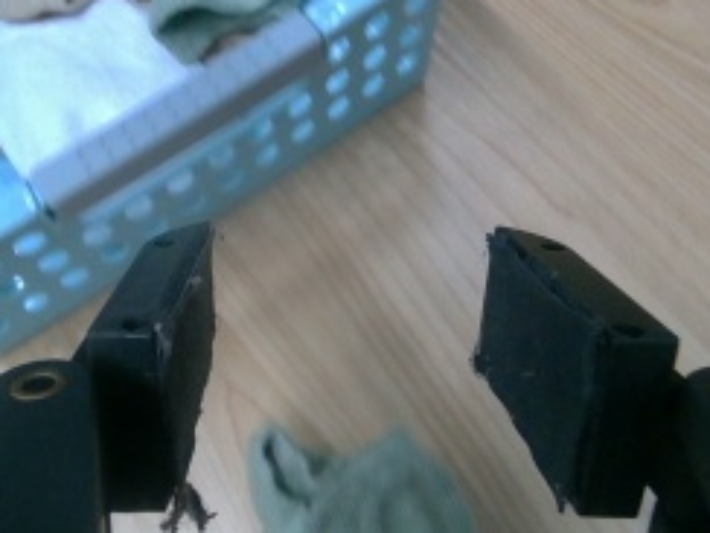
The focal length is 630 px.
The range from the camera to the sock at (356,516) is seventeen centimetres.
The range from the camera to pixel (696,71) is twenty-five centimetres.
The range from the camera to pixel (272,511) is sixteen centimetres.
